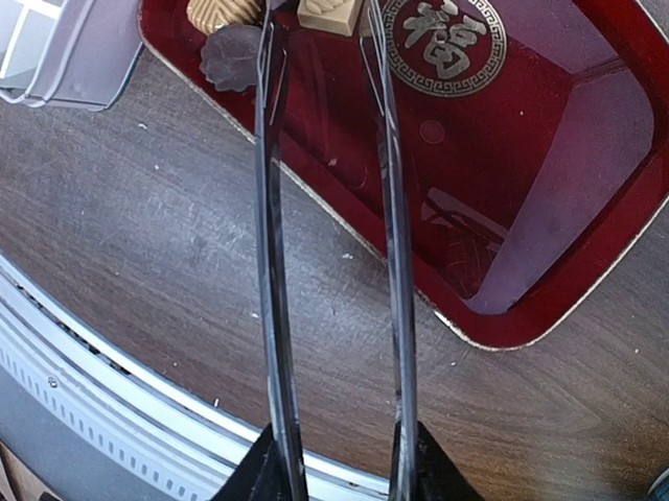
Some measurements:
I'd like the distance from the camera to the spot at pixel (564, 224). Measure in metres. 0.14
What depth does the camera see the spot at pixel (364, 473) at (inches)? 7
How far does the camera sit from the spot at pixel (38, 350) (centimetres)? 20
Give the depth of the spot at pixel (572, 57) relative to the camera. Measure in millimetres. 119
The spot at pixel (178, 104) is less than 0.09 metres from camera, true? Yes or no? no
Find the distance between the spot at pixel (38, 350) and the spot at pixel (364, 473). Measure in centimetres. 26
